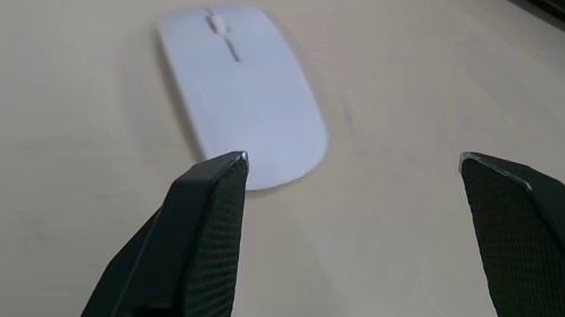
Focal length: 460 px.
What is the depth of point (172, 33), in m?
0.240
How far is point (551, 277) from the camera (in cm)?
6.4
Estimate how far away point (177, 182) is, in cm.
7.7
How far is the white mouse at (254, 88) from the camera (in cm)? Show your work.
Real size ≈ 6.1 cm
Opposite edges: (188, 113), (302, 71)
Apparent size = √((302 - 188)² + (113 - 71)²) = 121 px
Distance from the camera = focal length × real size / apparent size = 460 × 6.1 / 121 = 23.2 cm
